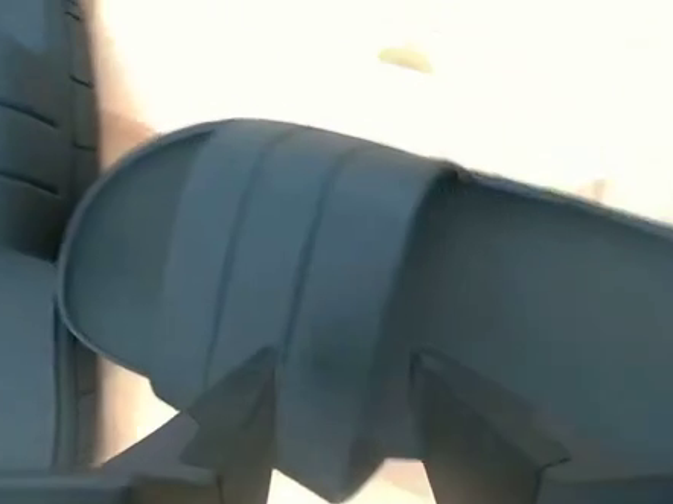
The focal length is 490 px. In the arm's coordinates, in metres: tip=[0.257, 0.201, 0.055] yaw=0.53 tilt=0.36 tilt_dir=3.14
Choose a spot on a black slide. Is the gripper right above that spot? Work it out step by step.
Black slide: at (323, 305)
Going straight down, the gripper lands at: (358, 349)
Error right in the image: about -0.009 m
Error up in the image: about 0.010 m
Image right, in the arm's axes = (cos(yaw), sin(yaw)) = (cos(0.53), sin(0.53)) = (0.863, 0.506)
Image up, in the arm's axes = (-sin(yaw), cos(yaw)) = (-0.506, 0.863)
Move = error right * image right + error up * image up = -0.009 * (0.863, 0.506) + 0.010 * (-0.506, 0.863) = (-0.013, 0.004) m
Goal = tip + move = (0.257, 0.201) + (-0.013, 0.004) = (0.244, 0.205) m
Length of the move = sqrt((-0.013)^2 + 0.004^2) = 0.014 m
Lined up (within 0.02 m)? 0.014 < 0.02, so yes
